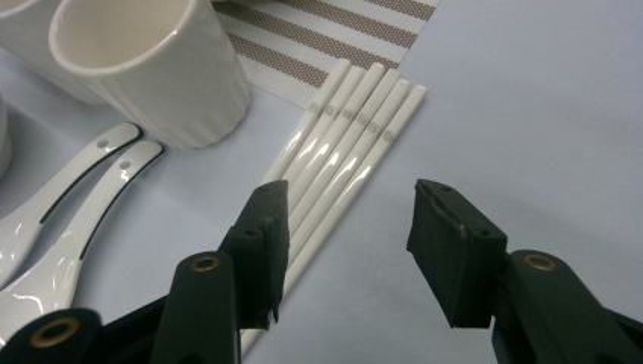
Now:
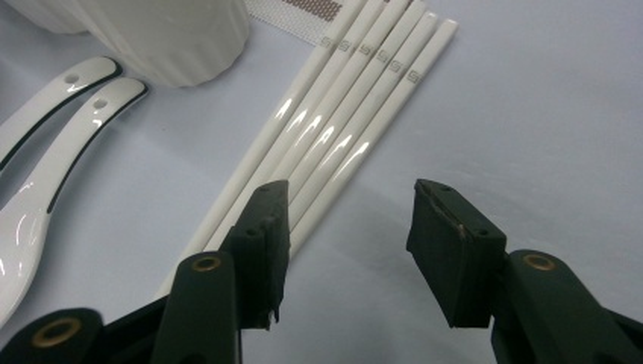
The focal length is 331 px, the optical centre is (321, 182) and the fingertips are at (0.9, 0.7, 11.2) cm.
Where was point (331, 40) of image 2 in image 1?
[318, 106]
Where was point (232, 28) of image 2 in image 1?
[234, 98]
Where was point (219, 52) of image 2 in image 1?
[222, 119]
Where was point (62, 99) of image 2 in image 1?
[95, 161]
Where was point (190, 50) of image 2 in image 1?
[197, 119]
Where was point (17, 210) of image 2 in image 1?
[56, 256]
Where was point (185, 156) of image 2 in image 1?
[196, 207]
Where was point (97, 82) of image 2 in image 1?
[124, 145]
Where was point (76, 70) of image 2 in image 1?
[106, 136]
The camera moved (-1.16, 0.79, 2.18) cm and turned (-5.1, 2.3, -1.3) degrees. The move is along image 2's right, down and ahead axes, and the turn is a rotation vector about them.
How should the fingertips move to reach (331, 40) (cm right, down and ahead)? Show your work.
Same point in image 1: (318, 106)
Lens distortion: small
Corrected for the turn = (318, 106) rotated by (5.1, -2.3, 1.3) degrees = (307, 74)
Parallax in y = 74 - 40 = 34 px
Pixels from centre = 74 - 182 = -108 px
Depth = (focal length * move down - pixels from centre * move ahead) / parallax = (331 * 0.79 - (-108) * 2.18) / 34 = (261.49 - (-235.44)) / 34 = 496.93 / 34 = 14.6 cm
Right of the camera = (x - centre x) * depth / focal length = (331 - 321) * 14.6 / 331 = 0.4 cm
Down from the camera = (y - centre y) * depth / focal length = (40 - 182) * 14.6 / 331 = -6.3 cm
From the fingertips = (right, down, depth) - fingertips = (0.4, -6.3, 14.6) - (0.9, 0.7, 11.2) = (-0.5, -7.0, 3.4) cm
Between the fingers? no
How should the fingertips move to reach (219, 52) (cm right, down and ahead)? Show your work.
Same point in image 1: (222, 119)
Lens distortion: small
Corrected for the turn = (222, 119) rotated by (5.1, -2.3, 1.3) degrees = (207, 84)
Parallax in y = 84 - 52 = 32 px
Pixels from centre = 84 - 182 = -98 px
Depth = (focal length * move down - pixels from centre * move ahead) / parallax = (331 * 0.79 - (-98) * 2.18) / 32 = (261.49 - (-213.64)) / 32 = 475.13 / 32 = 14.8 cm
Right of the camera = (x - centre x) * depth / focal length = (219 - 321) * 14.8 / 331 = -4.6 cm
Down from the camera = (y - centre y) * depth / focal length = (52 - 182) * 14.8 / 331 = -5.8 cm
From the fingertips = (right, down, depth) - fingertips = (-4.6, -5.8, 14.8) - (0.9, 0.7, 11.2) = (-5.5, -6.5, 3.6) cm
Between the fingers? no
